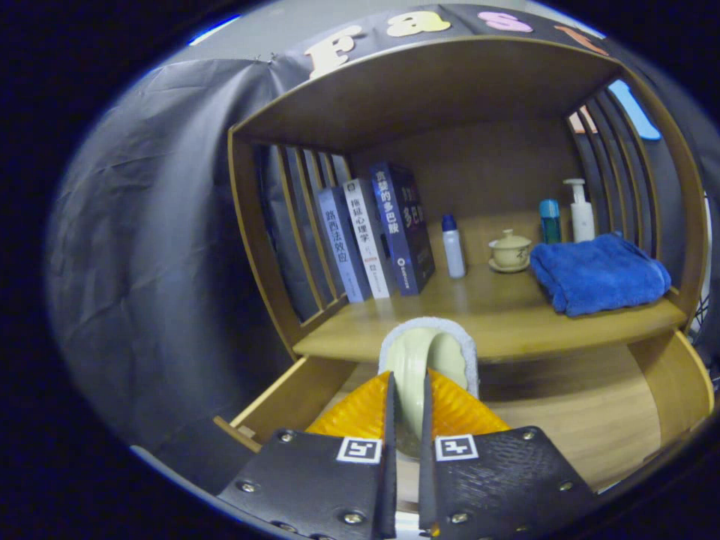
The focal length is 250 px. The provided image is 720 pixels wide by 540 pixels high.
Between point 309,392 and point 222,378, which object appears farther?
point 222,378

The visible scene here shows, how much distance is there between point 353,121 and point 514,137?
328mm

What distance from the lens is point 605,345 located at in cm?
13.0

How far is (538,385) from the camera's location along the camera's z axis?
9.53 inches

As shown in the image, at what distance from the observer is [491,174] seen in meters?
0.417

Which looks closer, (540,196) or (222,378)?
(540,196)

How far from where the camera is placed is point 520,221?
41.7cm

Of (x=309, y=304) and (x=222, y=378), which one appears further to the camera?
(x=309, y=304)

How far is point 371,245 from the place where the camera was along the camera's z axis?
411 mm

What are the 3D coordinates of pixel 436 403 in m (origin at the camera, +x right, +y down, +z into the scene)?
(0.032, 0.069, 0.092)

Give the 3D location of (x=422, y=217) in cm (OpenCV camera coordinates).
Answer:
(12.5, -12.4, 48.1)

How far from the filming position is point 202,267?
0.501 metres

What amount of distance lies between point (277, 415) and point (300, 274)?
523 millimetres

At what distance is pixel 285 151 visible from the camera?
36.8 cm

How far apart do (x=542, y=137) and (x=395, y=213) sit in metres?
0.381

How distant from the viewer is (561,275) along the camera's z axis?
0.679 feet

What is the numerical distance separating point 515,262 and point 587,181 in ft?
0.872

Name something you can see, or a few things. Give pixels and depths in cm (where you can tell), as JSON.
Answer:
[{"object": "blue towel", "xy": [596, 274], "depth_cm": 17.4}, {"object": "countertop", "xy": [495, 315], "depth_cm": 25.8}, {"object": "open drawer", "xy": [585, 420], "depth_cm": 14.2}, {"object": "pale green slipper", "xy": [424, 360]}]
